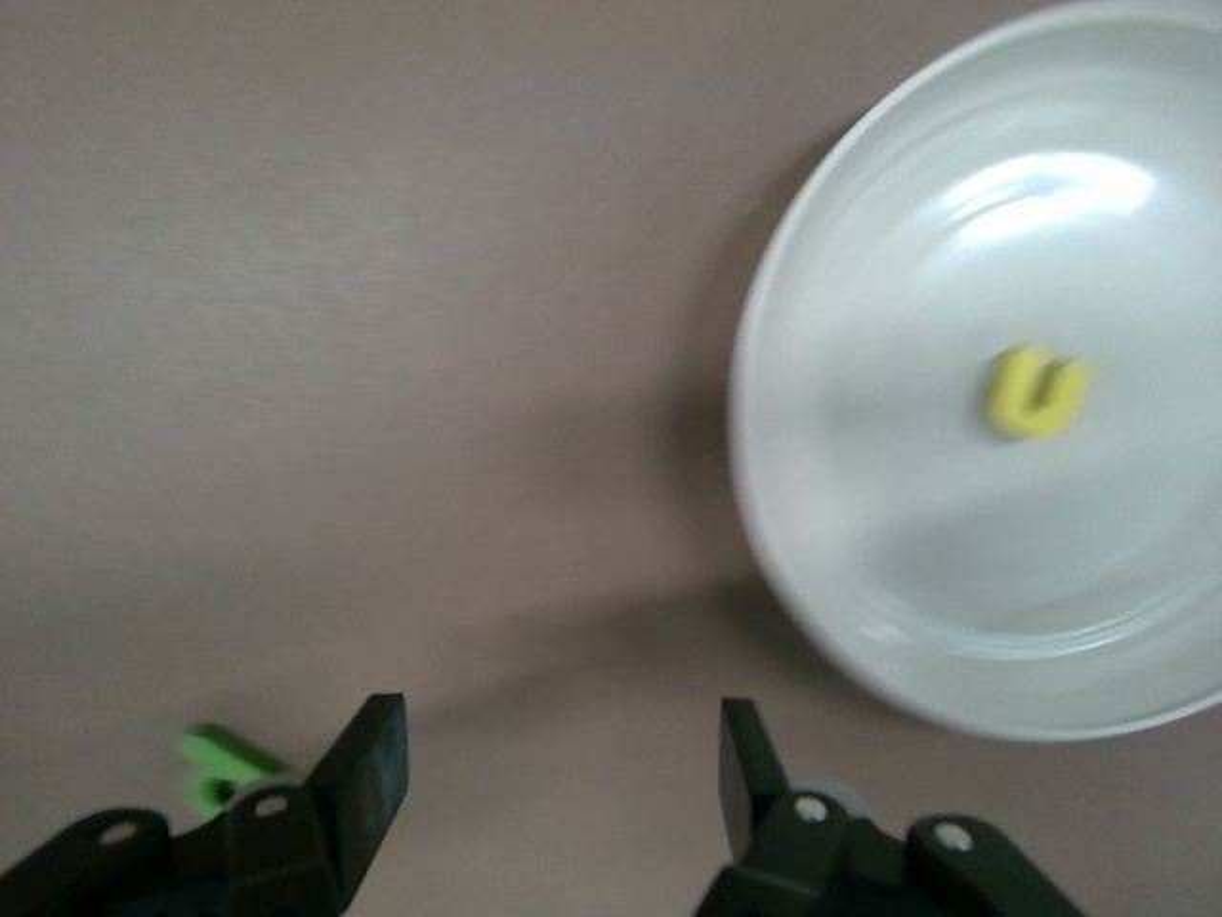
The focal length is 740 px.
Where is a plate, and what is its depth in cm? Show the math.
Position in the image: (986, 524)
Edges: (975, 41), (975, 730)
Size in the image = 730 - 41 = 689 px
Real size ≈ 18.8 cm
Distance = focal length · real size / size in the image = 740 · 18.8 / 689 = 20.2 cm
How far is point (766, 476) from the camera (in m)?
0.21
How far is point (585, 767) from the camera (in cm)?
24.0
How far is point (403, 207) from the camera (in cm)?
21.0
